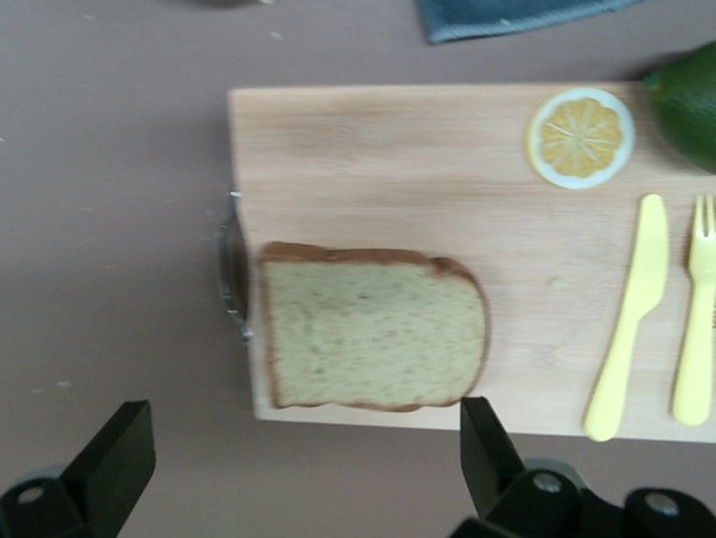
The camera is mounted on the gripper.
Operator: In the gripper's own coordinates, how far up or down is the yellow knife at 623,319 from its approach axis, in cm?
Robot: down: 3
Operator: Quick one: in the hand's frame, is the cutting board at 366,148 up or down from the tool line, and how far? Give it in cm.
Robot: up: 8
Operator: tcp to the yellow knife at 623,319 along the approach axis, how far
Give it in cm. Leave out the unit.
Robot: 16
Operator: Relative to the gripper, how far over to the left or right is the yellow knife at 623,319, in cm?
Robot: right: 19
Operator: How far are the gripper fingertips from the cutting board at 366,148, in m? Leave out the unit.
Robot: 0.19
